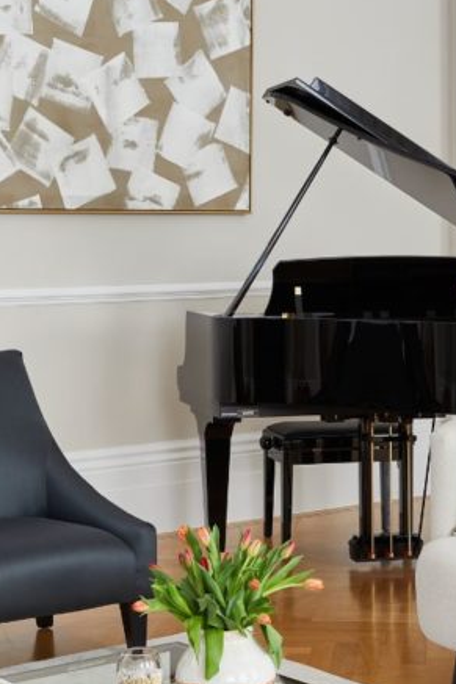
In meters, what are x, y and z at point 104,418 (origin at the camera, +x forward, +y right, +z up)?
(6.65, -0.49, -0.30)

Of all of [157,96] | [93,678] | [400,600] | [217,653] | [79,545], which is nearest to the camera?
[217,653]

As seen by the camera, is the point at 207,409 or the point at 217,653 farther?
the point at 207,409

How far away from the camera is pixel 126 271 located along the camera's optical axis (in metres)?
6.65

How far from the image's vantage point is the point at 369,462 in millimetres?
6117

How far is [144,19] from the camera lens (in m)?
6.55

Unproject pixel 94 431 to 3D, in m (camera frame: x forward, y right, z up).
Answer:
(6.62, -0.52, -0.35)

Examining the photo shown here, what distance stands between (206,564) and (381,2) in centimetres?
492

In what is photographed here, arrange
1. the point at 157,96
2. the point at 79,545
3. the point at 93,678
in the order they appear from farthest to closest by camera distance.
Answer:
the point at 157,96 → the point at 79,545 → the point at 93,678

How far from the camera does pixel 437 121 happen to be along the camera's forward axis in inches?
300

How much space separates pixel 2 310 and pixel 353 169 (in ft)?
5.99

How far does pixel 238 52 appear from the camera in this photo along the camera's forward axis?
6835 millimetres

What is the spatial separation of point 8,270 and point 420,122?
7.29 ft

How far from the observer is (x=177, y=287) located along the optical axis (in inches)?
267

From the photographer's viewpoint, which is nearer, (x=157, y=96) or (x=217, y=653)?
(x=217, y=653)

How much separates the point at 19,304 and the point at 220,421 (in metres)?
1.04

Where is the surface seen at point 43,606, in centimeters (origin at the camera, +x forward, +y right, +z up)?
(455, -49, -71)

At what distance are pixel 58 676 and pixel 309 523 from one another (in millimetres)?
3553

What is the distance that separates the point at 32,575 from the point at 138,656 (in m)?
1.38

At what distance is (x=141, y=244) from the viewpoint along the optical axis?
6.68m

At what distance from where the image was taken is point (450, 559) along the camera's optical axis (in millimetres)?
4185

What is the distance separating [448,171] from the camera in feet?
17.5

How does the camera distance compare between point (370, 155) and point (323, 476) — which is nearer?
point (370, 155)
